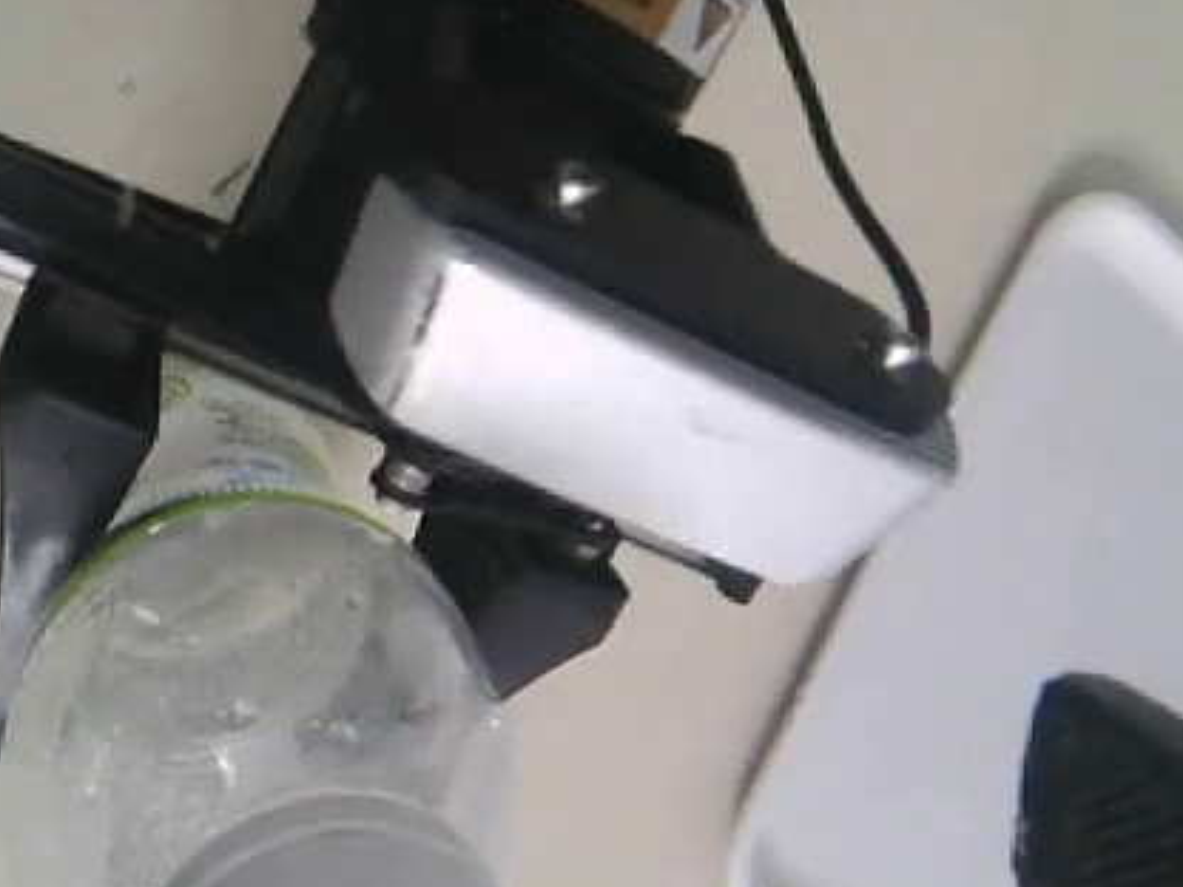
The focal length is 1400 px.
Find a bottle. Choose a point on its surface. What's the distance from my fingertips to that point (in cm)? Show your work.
Where the fingertips would meet: at (490, 785), depth ≈ 12.0 cm
Bottle: at (254, 771), depth ≈ 15.8 cm
Ahead = object depth - fingertip depth = 15.8 - 12.0 = 3.8 cm
Right of the fingertips ≈ -2.6 cm
Down from the fingertips ≈ 0.9 cm
Distance = sqrt(ahead^2 + right^2 + down^2) = sqrt(3.8^2 + (-2.6)^2 + 0.9^2) = 4.7 cm
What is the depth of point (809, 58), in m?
0.412
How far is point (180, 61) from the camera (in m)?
0.341
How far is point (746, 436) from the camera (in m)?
0.154
